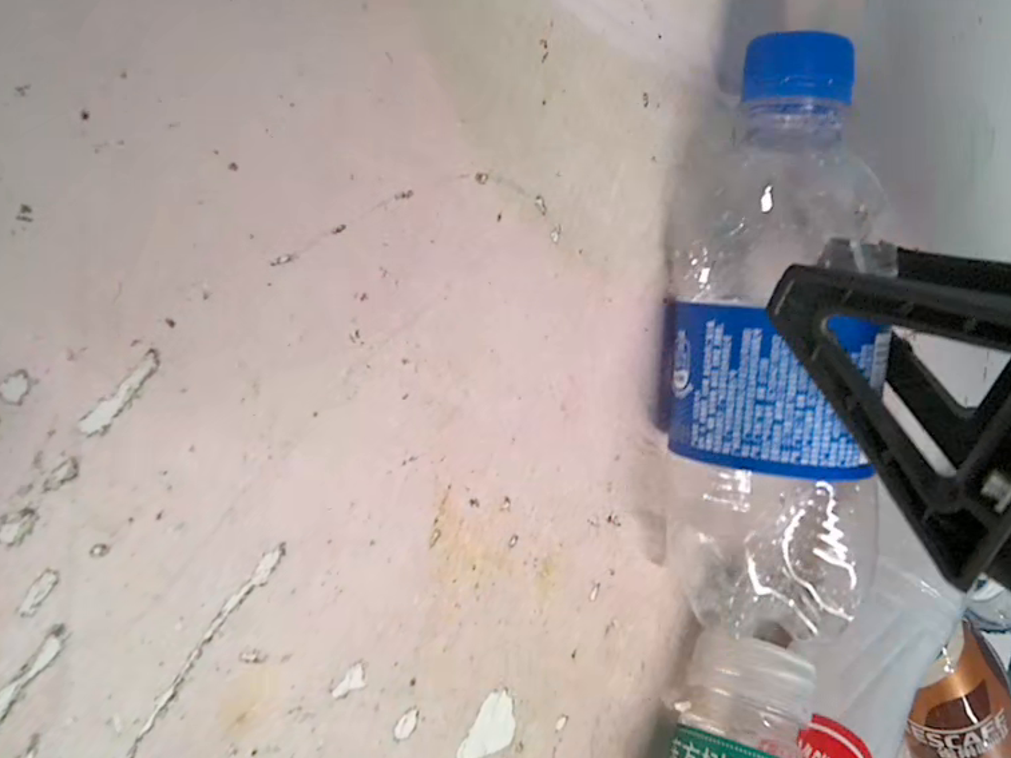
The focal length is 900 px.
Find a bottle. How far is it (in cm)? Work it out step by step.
Pixel: (773, 480)
Edges: (757, 633), (796, 32)
Apparent size = sqrt((796 - 757)**2 + (633 - 32)**2) = 602 px
Real size ~ 17.4 cm
Depth = focal length * real size / apparent size = 900 * 17.4 / 602 = 26.0 cm
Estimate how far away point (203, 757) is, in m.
0.173
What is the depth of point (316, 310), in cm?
17.7
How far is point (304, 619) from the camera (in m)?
0.186
